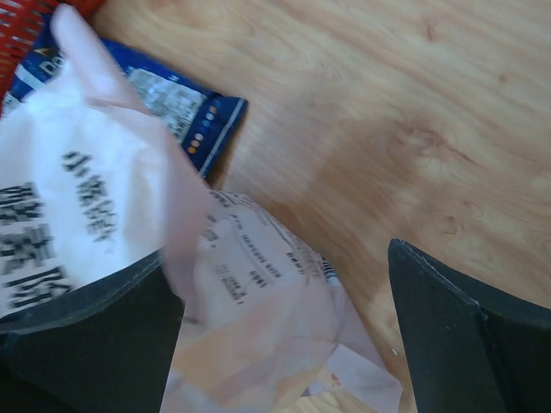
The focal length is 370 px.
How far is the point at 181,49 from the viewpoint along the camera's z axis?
14.30 inches

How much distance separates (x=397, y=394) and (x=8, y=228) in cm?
25.4

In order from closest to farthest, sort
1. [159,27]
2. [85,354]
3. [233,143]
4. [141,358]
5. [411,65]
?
[85,354] < [141,358] < [411,65] < [233,143] < [159,27]

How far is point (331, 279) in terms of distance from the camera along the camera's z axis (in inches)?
9.94

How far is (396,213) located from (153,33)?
310 mm

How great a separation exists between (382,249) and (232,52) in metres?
0.214

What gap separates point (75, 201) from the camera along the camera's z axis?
18.3cm

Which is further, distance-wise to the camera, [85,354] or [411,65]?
[411,65]

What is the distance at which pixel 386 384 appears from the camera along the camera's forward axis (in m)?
0.253

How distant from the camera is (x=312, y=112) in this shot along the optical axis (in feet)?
0.931

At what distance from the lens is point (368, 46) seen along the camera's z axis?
0.259 meters

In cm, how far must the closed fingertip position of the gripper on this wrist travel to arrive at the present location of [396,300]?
5.0

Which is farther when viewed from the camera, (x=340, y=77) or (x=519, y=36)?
(x=340, y=77)

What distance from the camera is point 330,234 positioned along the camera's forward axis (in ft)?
0.907

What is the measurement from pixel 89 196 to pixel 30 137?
0.061 meters

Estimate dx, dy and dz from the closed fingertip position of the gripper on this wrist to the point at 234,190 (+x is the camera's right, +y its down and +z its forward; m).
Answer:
(-0.035, -0.031, 0.177)

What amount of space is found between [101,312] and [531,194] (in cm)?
22.5

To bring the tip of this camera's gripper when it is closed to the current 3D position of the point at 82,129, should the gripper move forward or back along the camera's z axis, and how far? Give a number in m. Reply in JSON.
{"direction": "forward", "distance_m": 0.034}

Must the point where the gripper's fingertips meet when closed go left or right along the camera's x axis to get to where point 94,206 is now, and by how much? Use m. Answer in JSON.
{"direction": "left", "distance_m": 0.085}

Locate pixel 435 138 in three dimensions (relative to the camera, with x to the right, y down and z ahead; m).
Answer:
(0.104, -0.044, 0.235)

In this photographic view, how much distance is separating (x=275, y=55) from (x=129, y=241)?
0.209 metres

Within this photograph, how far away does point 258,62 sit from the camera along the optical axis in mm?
312

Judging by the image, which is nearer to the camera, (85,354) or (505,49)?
(85,354)

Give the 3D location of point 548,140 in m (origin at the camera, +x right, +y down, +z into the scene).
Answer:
(0.155, -0.037, 0.201)

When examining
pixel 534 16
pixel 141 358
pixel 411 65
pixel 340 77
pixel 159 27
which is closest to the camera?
pixel 141 358

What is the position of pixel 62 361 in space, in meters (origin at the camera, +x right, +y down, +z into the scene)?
(-0.039, 0.028, 0.068)

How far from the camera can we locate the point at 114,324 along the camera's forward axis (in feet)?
0.286
